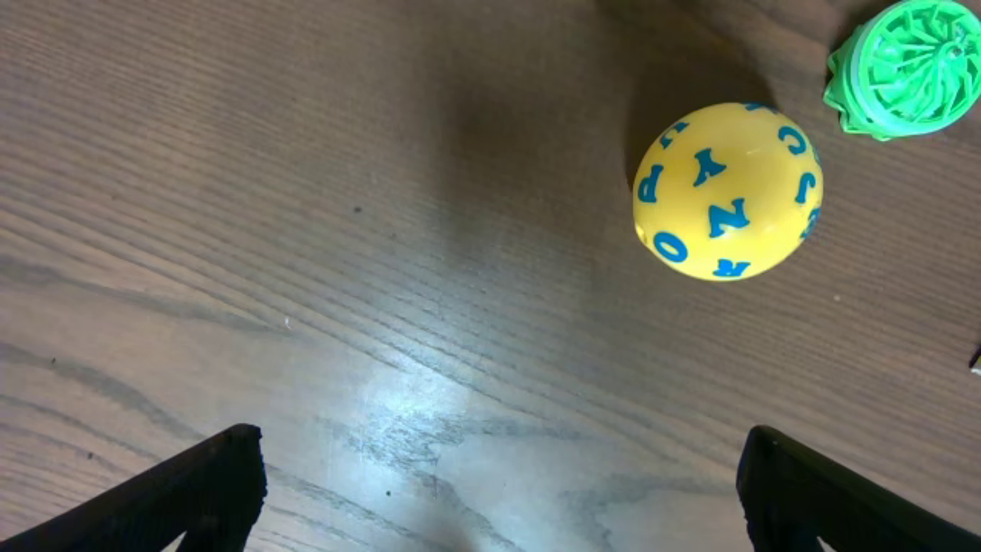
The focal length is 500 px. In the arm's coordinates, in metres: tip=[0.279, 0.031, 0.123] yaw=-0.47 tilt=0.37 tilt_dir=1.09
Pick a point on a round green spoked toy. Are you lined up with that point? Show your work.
Round green spoked toy: pixel (905, 86)
Where the gripper would land: (490, 325)
Offset right in the picture ≈ 0.163 m
Offset up in the picture ≈ 0.102 m
Picture right, in the arm's axes = (cos(yaw), sin(yaw)) = (cos(-0.47), sin(-0.47)) = (0.892, -0.453)
Picture up, in the arm's axes = (-sin(yaw), cos(yaw)) = (0.453, 0.892)
Move = offset right × picture right + offset up × picture up = 0.163 × (0.892, -0.453) + 0.102 × (0.453, 0.892) = (0.192, 0.017) m
Goal = tip + move = (0.279, 0.031) + (0.192, 0.017) = (0.471, 0.048) m
Distance to move = √(0.192² + 0.017²) = 0.193 m
Lined up (within 0.02 m)? 0.193 ≥ 0.02, so no
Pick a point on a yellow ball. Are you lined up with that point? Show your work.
Yellow ball: pixel (730, 178)
Where the gripper would land: (490, 325)
Offset right in the picture ≈ 0.078 m
Offset up in the picture ≈ 0.061 m
Picture right, in the arm's axes = (cos(yaw), sin(yaw)) = (cos(-0.47), sin(-0.47)) = (0.892, -0.453)
Picture up, in the arm's axes = (-sin(yaw), cos(yaw)) = (0.453, 0.892)
Move = offset right × picture right + offset up × picture up = 0.078 × (0.892, -0.453) + 0.061 × (0.453, 0.892) = (0.097, 0.019) m
Goal = tip + move = (0.279, 0.031) + (0.097, 0.019) = (0.376, 0.050) m
Distance to move = √(0.097² + 0.019²) = 0.099 m
Lined up (within 0.02 m)? 0.099 ≥ 0.02, so no
